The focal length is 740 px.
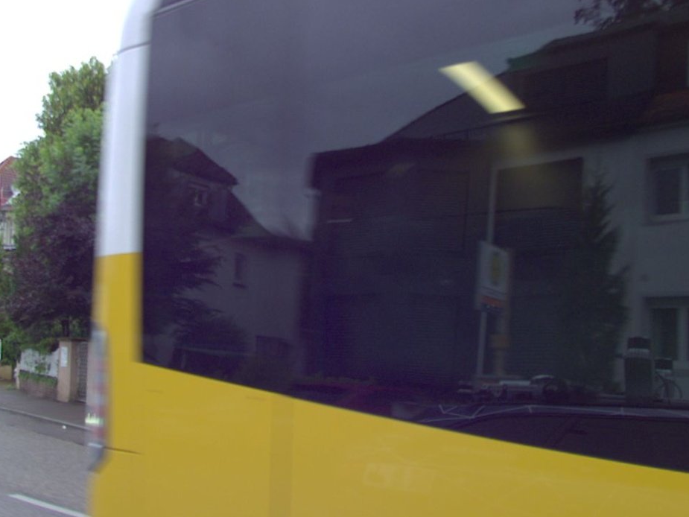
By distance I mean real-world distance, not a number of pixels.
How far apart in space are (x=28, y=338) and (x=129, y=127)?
22.6 metres

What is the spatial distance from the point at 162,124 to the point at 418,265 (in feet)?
3.97

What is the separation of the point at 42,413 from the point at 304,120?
1529cm

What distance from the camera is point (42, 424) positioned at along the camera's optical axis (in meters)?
13.4

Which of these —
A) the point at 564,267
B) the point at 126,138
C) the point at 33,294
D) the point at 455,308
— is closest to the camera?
the point at 564,267

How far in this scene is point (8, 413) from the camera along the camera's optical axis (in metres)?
15.0

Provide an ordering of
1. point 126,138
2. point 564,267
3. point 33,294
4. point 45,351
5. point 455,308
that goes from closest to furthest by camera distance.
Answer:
point 564,267 → point 455,308 → point 126,138 → point 33,294 → point 45,351

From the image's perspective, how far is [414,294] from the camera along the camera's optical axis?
2501 mm

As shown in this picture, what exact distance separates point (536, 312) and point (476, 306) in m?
0.18

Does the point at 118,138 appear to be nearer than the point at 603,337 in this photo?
No

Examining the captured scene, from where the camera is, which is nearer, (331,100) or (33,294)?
(331,100)

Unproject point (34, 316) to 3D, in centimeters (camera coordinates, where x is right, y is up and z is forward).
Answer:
(-957, -173, 2184)

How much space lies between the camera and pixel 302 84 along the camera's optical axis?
2441 millimetres

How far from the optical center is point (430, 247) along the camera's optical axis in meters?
2.41

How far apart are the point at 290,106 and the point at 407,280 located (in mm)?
669

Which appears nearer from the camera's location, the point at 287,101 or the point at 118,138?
the point at 287,101

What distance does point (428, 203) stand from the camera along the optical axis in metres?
2.56

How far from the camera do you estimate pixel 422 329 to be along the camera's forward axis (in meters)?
2.42

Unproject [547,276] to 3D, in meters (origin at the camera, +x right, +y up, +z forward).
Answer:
(0.57, -0.06, 2.28)

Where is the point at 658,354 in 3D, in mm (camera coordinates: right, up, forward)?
(870, -270, 2283)

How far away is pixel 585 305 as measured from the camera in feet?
7.90

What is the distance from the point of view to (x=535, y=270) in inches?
90.3

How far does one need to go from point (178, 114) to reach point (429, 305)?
130 centimetres
